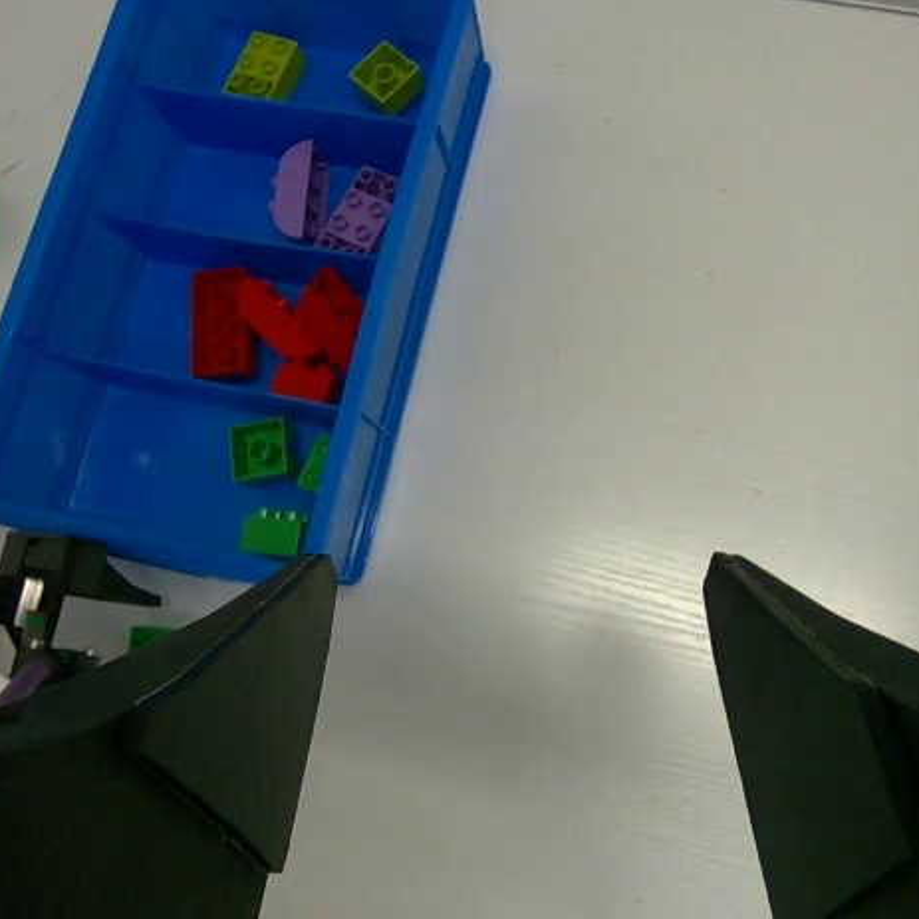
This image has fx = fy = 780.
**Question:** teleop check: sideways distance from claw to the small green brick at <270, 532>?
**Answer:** 13.4 centimetres left

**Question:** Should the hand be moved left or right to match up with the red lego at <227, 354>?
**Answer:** left

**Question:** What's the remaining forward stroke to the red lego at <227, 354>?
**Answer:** 25.3 centimetres

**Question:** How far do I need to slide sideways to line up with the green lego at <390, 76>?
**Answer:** 8.3 centimetres left

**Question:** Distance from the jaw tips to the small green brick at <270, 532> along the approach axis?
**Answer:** 15.7 centimetres

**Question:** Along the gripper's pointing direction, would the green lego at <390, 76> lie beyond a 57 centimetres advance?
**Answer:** no

